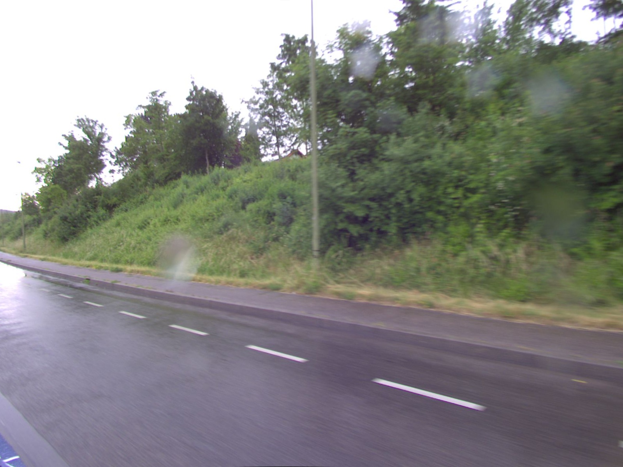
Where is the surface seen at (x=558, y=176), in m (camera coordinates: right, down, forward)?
(4.81, -1.09, 7.89)

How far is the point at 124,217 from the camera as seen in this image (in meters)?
23.8

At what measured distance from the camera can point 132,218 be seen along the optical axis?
2408cm

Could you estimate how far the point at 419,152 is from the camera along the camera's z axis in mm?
10061

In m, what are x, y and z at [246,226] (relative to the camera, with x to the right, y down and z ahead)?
(-2.62, -0.29, 15.48)

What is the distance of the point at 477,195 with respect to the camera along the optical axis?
346 inches

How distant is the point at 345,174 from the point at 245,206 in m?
7.89

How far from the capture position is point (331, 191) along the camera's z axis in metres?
9.90

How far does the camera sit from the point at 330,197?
9960 millimetres

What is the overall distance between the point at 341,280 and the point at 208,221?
31.7 feet

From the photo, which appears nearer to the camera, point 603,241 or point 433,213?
point 603,241

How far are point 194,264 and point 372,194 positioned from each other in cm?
689

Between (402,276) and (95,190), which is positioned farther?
(95,190)

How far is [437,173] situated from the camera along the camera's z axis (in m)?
9.78

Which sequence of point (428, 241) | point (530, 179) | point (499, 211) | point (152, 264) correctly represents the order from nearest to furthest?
point (530, 179) → point (499, 211) → point (428, 241) → point (152, 264)

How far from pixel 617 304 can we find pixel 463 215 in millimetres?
3383

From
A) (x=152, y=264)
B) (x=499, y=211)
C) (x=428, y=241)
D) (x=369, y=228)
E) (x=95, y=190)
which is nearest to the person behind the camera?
(x=499, y=211)

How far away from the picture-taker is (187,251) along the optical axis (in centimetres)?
1510

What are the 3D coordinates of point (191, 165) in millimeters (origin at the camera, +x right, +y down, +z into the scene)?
(-10195, -5550, 32324)

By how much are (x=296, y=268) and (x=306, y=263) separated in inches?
14.7

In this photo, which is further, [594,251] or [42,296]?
[42,296]

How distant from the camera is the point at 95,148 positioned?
29706 millimetres

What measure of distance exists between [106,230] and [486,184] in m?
23.2
